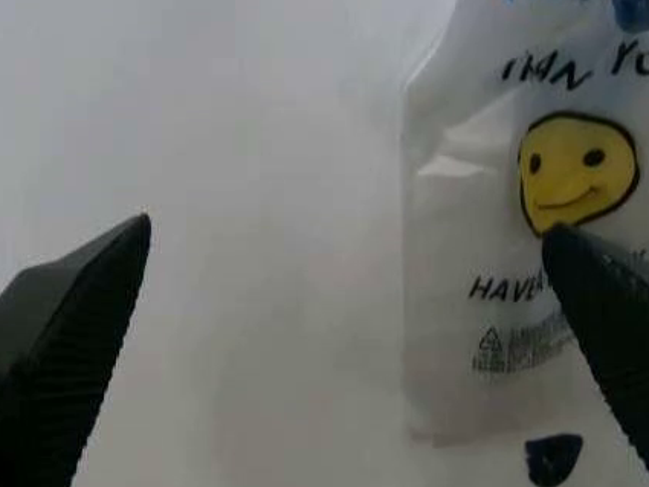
**Question:** For this image, determine the depth of the bag @ (x=582, y=183). Tell me briefly.
**Answer:** The camera depth at the bag @ (x=582, y=183) is 45.8 centimeters.

**Question:** How far from the camera would you say the spot at (x=480, y=376) is? Answer in a sentence.
**Answer:** In this image, the depth of the spot at (x=480, y=376) is roughly 47.8 centimeters.

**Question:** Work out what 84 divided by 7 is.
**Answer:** It is 12

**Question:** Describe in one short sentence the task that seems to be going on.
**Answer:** The gripper seems to be reaching for a plastic bag on a white surface.

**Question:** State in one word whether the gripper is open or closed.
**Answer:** Open

**Question:** How far is the bag @ (x=582, y=183) to the spot at (x=581, y=440)? Tell me briefly.
**Answer:** The bag @ (x=582, y=183) and the spot at (x=581, y=440) are 21.2 centimeters apart.

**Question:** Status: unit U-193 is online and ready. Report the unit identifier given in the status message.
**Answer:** U-193

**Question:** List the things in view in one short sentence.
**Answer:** There is a translucent plastic bag with a yellow smiley face, a small dark blue object, a bit of blue at the top right corner, a white surface and two black gripper fingers.

